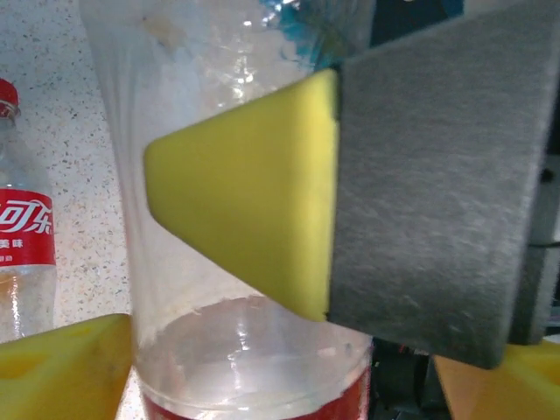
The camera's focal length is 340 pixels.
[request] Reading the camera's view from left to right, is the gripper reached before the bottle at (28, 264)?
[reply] No.
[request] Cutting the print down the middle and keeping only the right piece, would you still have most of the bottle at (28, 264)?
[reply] No.
